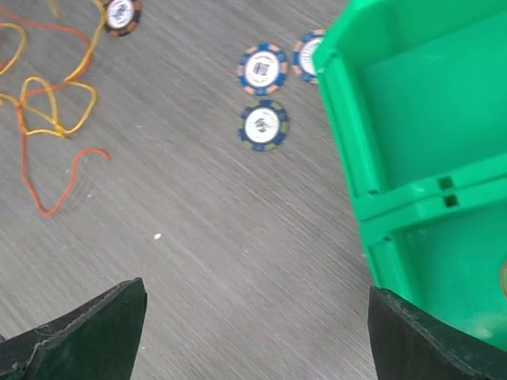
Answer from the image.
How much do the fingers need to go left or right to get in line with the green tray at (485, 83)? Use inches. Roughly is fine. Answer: Right 6 in.
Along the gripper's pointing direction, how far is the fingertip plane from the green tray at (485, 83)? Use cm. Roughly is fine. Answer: About 19 cm.
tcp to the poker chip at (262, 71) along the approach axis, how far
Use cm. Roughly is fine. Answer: About 25 cm.
